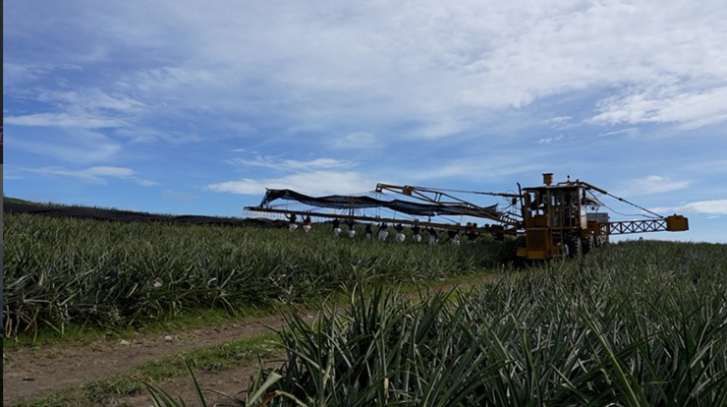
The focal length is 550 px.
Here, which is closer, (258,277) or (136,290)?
(136,290)

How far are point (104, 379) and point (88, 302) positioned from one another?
204 centimetres

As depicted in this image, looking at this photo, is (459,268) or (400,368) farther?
(459,268)

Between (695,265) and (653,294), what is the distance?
235 inches

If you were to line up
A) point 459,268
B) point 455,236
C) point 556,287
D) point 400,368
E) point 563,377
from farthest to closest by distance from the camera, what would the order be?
point 455,236 > point 459,268 > point 556,287 > point 400,368 > point 563,377

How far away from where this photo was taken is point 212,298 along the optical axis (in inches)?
296

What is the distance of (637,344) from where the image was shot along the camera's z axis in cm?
203

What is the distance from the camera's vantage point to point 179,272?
7461mm

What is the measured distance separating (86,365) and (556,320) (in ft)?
14.4

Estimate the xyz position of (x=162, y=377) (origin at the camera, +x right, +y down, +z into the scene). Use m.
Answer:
(-1.69, 1.46, 4.60)

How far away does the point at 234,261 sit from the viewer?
8445 mm

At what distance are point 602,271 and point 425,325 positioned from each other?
4724mm

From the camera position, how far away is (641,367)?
220cm

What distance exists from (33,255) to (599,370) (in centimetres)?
695

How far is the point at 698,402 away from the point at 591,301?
188 cm

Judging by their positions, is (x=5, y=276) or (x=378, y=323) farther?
(x=5, y=276)

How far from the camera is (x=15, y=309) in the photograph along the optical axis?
18.8ft

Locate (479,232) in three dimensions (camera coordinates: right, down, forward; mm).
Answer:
(3964, 987, 18594)

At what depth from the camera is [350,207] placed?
62.8ft

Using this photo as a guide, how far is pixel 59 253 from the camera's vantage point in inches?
285

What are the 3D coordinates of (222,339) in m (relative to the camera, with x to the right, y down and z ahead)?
(-1.68, 1.62, 6.50)

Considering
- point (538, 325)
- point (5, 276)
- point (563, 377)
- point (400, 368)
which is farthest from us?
point (5, 276)

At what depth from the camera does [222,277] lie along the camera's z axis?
794 cm
